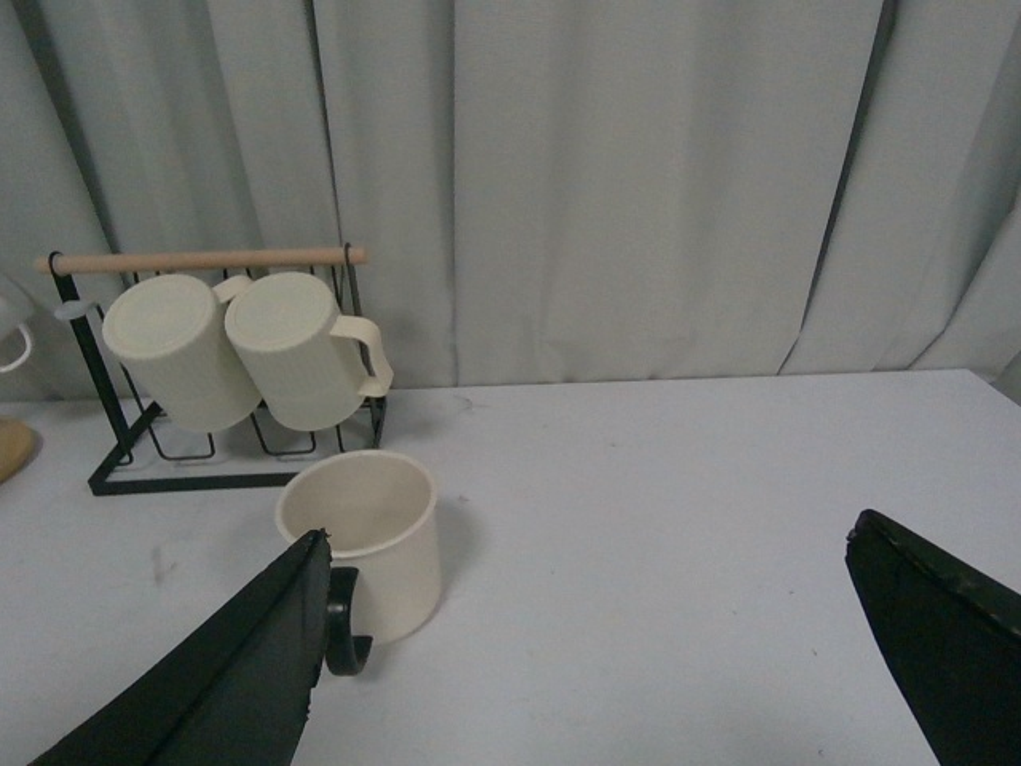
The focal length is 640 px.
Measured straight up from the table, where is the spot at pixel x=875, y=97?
Its height is 27.8 centimeters.

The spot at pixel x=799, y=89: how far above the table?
It's 28.4 centimeters up.

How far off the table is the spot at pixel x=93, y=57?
Its height is 30.8 centimeters.

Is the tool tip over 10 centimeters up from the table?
Yes.

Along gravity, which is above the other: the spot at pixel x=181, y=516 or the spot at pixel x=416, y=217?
It's the spot at pixel x=416, y=217.

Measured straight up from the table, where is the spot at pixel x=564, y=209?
It's 19.1 centimeters up.

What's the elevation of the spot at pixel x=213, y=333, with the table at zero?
It's 14.9 centimeters up.

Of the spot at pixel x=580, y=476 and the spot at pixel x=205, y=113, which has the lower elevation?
It's the spot at pixel x=580, y=476.

